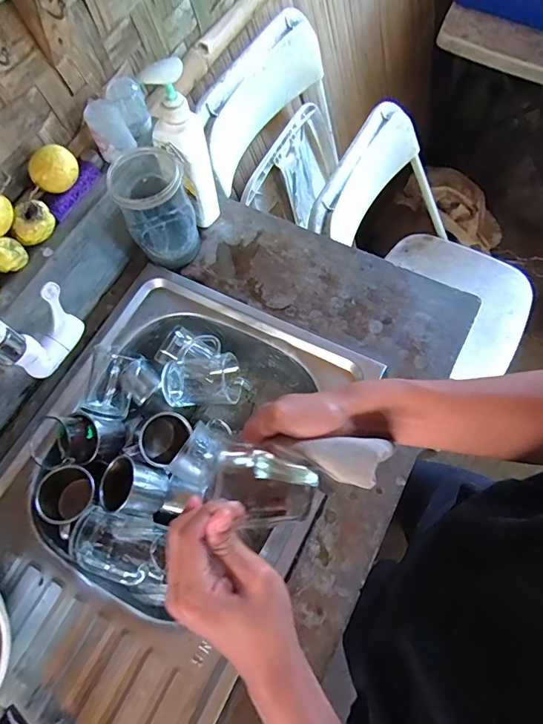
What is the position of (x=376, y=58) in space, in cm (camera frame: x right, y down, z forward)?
(31.6, -91.2, 132.9)

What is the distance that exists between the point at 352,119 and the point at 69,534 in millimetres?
1305

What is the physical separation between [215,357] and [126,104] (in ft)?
1.25

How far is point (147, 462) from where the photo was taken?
0.58 meters

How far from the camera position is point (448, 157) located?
5.415ft

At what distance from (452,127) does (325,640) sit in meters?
1.79

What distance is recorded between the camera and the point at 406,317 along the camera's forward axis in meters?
0.64

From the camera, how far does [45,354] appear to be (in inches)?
21.36

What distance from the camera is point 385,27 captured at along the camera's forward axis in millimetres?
1292

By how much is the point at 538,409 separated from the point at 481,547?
12.0cm

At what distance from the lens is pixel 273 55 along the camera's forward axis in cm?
83.5

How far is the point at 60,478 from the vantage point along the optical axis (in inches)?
24.22

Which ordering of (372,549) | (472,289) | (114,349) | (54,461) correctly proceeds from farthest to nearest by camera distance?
1. (472,289)
2. (114,349)
3. (54,461)
4. (372,549)

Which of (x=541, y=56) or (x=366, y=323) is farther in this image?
(x=541, y=56)

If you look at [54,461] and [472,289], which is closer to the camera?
[54,461]

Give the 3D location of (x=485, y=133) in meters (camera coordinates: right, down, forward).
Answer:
(0.839, -0.894, 1.731)

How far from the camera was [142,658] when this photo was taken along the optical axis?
1.625 feet

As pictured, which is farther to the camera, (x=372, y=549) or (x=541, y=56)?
(x=541, y=56)

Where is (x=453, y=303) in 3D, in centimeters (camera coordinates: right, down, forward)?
(26.4, -8.5, 64.0)

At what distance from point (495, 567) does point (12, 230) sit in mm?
638

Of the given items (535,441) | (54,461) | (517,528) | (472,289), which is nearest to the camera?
(517,528)

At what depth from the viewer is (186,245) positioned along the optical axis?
0.67m

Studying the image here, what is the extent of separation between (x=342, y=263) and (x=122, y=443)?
1.404 ft
